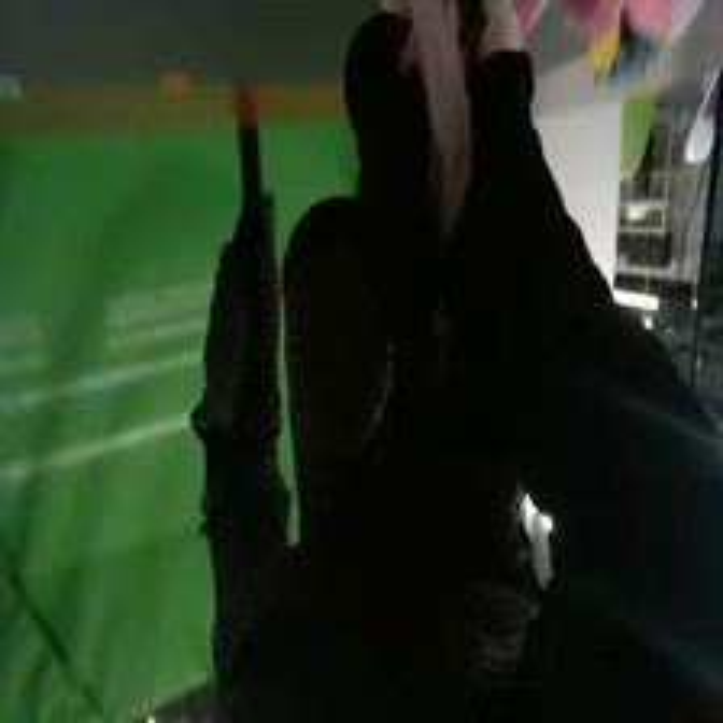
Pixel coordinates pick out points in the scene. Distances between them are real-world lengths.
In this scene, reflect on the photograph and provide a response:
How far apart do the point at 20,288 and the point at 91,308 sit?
0.501 ft

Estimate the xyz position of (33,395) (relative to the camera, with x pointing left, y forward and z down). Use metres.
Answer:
(0.906, 0.988, 0.057)

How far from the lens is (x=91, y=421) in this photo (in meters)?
1.059

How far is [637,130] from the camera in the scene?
6.097ft

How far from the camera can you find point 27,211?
941 millimetres

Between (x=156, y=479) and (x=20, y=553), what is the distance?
35.1 cm

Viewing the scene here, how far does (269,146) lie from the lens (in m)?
1.177

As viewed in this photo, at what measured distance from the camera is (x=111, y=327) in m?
1.047

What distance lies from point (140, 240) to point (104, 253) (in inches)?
3.59

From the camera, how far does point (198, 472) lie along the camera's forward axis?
4.028 ft

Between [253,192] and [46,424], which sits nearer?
[253,192]

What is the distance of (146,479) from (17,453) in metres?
0.311

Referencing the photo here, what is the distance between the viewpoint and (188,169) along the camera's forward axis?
1078mm

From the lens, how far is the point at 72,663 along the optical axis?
114.4cm

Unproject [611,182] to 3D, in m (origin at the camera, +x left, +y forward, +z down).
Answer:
(-1.234, 1.809, -0.497)

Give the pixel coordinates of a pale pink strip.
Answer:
[443, 98]
